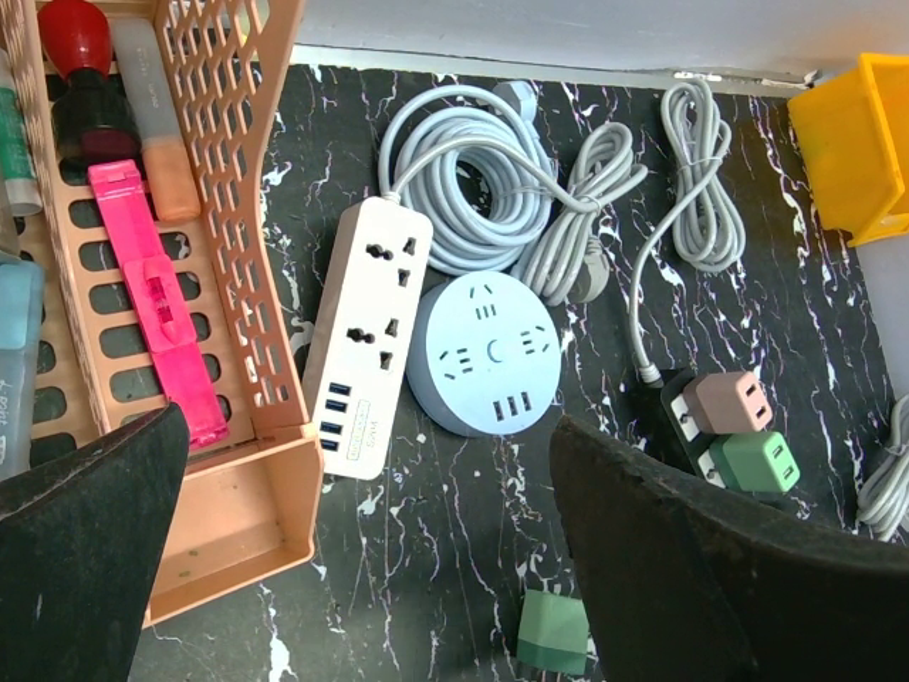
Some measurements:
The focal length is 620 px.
[INFO] the round pale blue power hub near (482,370) sideways correction (inches; count left as positive): -2.8
[INFO] the green plug near (753,458) left/right of gripper: right
[INFO] tool tip to the white power strip near (385,233) (inches): 8.7
